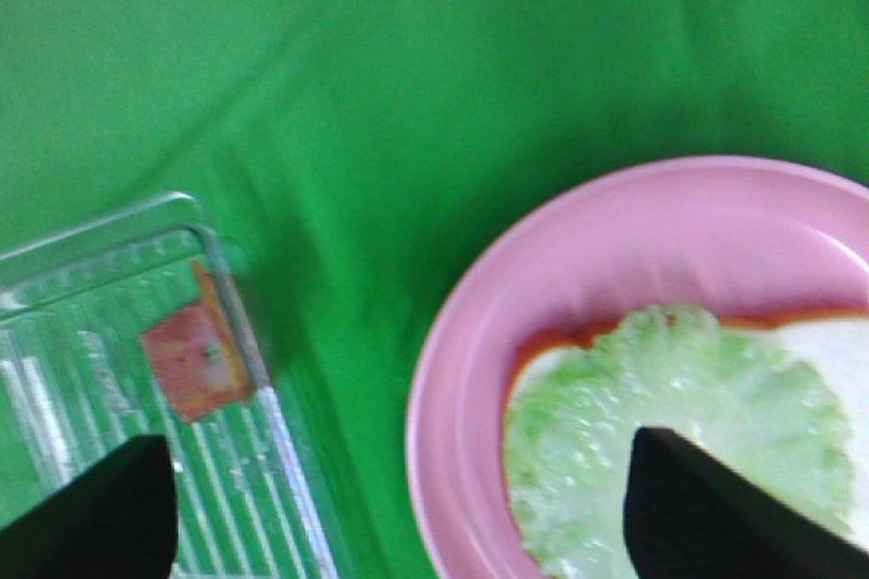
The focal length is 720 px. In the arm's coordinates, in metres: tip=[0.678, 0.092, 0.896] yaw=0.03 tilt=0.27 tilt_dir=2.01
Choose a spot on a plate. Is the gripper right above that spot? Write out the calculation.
Plate: at (738, 236)
Spot straight below the gripper: (431, 337)
Gap right in the picture ≈ 0.107 m
Gap up in the picture ≈ 0.037 m
Picture right, in the arm's axes = (cos(yaw), sin(yaw)) = (cos(0.03), sin(0.03)) = (1.000, 0.030)
Picture up, in the arm's axes = (-sin(yaw), cos(yaw)) = (-0.030, 1.000)
Move = gap right × picture right + gap up × picture up = 0.107 × (1.000, 0.030) + 0.037 × (-0.030, 1.000) = (0.106, 0.040) m
Target = tip + move = (0.678, 0.092) + (0.106, 0.040) = (0.784, 0.132) m
Distance to move = √(0.106² + 0.040²) = 0.113 m
Lined up (within 0.02 m)? 0.113 ≥ 0.02, so no
